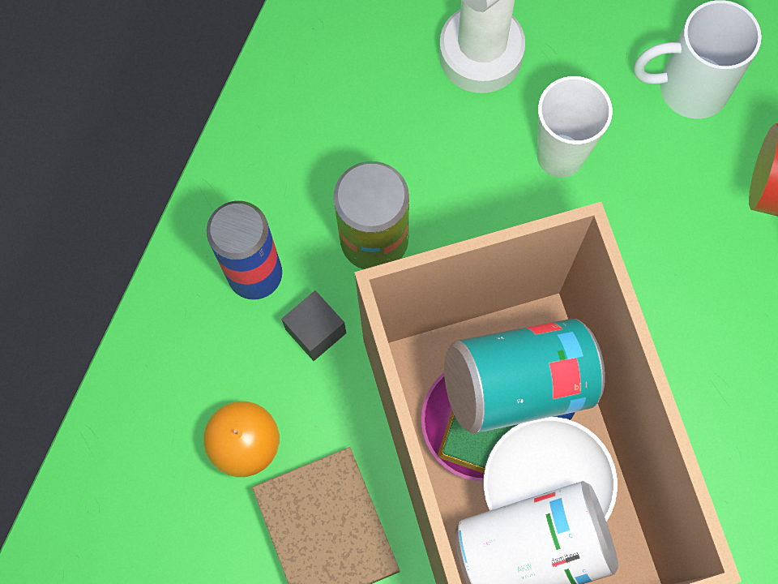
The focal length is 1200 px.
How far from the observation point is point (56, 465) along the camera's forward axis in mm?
1100

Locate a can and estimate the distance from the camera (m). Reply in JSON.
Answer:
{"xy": [523, 375], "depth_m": 0.916}

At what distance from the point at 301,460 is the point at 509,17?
0.451 metres

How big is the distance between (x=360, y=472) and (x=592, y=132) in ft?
1.269

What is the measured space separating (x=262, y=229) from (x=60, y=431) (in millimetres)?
282

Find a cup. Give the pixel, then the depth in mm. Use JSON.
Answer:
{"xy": [570, 120], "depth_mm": 1153}

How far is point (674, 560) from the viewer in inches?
38.88

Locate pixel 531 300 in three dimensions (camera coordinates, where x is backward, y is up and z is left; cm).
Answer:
(-113.2, -0.8, -13.4)

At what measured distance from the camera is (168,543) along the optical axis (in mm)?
1079

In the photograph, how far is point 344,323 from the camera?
1094 millimetres

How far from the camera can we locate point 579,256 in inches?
39.91

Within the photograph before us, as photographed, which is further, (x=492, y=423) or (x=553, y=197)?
(x=553, y=197)

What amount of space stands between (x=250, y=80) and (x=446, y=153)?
21.2cm

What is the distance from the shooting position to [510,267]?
1000 mm

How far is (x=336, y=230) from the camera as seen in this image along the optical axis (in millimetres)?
1161

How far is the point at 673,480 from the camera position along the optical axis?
3.015ft

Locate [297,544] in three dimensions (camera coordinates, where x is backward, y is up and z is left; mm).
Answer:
(-1051, -222, 80)

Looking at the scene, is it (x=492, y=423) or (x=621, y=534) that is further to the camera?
(x=621, y=534)

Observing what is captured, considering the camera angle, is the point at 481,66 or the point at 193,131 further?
the point at 193,131
